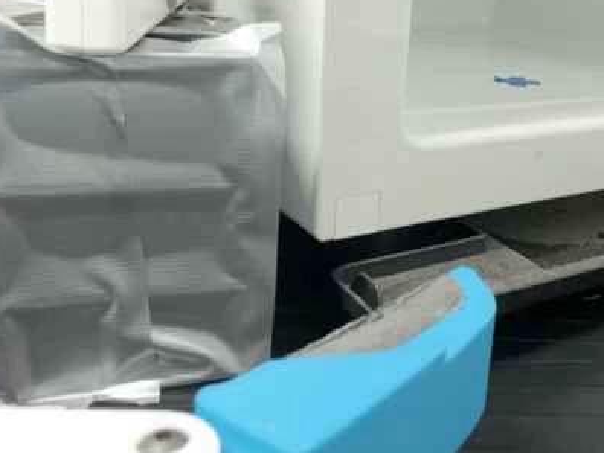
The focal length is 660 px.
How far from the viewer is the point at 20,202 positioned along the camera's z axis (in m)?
0.200

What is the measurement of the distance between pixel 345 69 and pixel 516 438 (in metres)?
0.130

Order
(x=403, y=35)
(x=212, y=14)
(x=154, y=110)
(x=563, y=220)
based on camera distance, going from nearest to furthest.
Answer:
(x=154, y=110)
(x=403, y=35)
(x=212, y=14)
(x=563, y=220)

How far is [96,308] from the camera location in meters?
0.218

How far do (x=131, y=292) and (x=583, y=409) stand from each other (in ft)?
0.497

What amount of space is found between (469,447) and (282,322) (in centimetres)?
9.0

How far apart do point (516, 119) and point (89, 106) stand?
0.169 m

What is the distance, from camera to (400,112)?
0.231 meters

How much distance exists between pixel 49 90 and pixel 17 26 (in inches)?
0.70

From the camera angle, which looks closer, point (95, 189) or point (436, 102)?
point (95, 189)

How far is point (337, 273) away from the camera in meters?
0.237

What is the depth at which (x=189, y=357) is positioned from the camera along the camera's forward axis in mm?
230

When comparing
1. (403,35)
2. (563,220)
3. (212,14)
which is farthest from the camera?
(563,220)

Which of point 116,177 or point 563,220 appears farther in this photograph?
point 563,220

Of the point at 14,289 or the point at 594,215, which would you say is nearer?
the point at 14,289

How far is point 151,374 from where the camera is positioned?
0.230m

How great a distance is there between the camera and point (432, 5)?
1.685 feet

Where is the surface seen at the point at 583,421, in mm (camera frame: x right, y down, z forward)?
(91, 64, 211)

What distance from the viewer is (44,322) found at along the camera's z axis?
21.6cm

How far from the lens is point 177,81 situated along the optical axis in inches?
7.59

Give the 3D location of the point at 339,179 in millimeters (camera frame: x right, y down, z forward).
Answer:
(13, -16, 230)

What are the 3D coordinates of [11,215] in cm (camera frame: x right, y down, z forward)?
(-8.2, -0.3, 20.1)
